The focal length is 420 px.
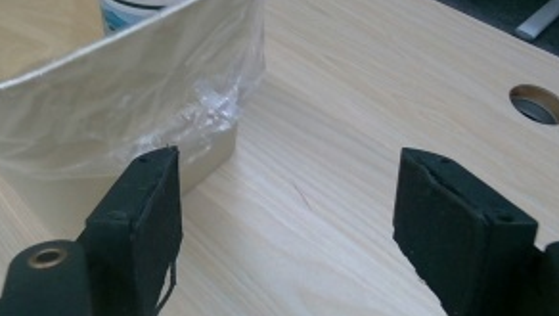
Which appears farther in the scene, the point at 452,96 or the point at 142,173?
the point at 452,96

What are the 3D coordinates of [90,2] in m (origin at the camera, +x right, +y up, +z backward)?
(-0.139, 0.115, -0.295)

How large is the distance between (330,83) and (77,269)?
1.046 ft

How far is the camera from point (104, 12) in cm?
19.6

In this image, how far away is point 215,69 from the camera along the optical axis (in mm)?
201

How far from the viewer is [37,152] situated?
0.16m

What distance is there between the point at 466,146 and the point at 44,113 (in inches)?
11.64

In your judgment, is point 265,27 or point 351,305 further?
point 265,27

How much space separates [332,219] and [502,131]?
172mm

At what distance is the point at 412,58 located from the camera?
394 mm

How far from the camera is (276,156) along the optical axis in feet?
1.00

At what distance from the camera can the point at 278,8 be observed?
42.3 centimetres

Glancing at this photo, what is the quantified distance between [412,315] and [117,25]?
0.22m

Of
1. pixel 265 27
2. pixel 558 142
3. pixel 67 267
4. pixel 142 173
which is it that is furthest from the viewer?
pixel 265 27

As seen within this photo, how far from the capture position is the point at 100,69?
152 millimetres

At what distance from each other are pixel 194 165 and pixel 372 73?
19.4 cm

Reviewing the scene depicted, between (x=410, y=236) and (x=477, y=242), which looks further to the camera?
(x=410, y=236)

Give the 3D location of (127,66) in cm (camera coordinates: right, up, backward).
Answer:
(-6.1, 3.7, -16.1)

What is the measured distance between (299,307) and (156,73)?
0.15 metres

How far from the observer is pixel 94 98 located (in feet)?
0.52

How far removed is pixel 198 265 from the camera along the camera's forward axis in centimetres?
24.9

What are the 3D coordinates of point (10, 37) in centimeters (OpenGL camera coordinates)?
(-18.0, 8.1, -26.3)

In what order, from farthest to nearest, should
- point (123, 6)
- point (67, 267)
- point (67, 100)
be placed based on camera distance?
point (123, 6), point (67, 100), point (67, 267)
